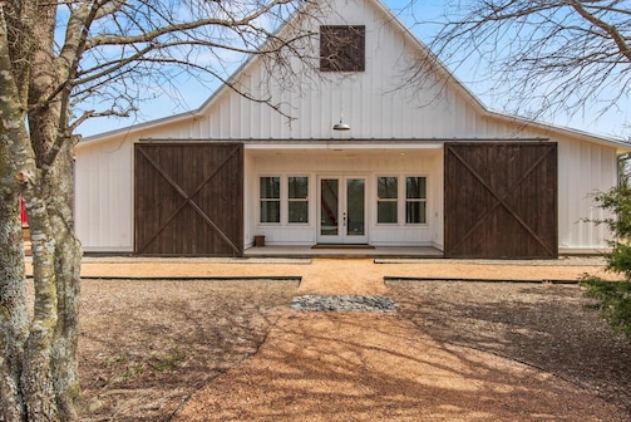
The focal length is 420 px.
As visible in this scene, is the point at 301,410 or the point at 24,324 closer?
the point at 24,324

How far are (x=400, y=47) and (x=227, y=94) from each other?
4.71 m

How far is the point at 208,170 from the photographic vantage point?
10913 millimetres

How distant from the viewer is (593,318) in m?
5.30

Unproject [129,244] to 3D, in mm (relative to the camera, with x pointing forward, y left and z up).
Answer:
(11245, 4818, -860)

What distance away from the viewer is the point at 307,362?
3.93 meters

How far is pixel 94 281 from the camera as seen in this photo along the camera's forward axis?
8.17 m

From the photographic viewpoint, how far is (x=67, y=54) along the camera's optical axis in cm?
314

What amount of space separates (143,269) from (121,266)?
0.74m

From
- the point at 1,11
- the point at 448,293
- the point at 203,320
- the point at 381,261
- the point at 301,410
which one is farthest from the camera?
the point at 381,261

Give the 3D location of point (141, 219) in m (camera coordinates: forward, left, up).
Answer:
(10.98, 4.43, -0.20)

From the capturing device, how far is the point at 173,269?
30.2ft

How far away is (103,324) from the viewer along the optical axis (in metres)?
5.41

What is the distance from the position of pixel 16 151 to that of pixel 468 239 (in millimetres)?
9850

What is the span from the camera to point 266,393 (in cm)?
332

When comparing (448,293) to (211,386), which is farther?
(448,293)

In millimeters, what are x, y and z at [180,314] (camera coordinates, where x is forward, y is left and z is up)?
(5873, 1841, -1412)

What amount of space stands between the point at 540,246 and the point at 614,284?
7.20m

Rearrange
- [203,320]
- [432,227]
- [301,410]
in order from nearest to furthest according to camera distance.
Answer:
1. [301,410]
2. [203,320]
3. [432,227]

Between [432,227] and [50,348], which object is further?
[432,227]

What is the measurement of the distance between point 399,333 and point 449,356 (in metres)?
0.79

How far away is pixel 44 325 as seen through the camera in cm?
253

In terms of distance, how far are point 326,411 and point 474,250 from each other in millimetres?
8479
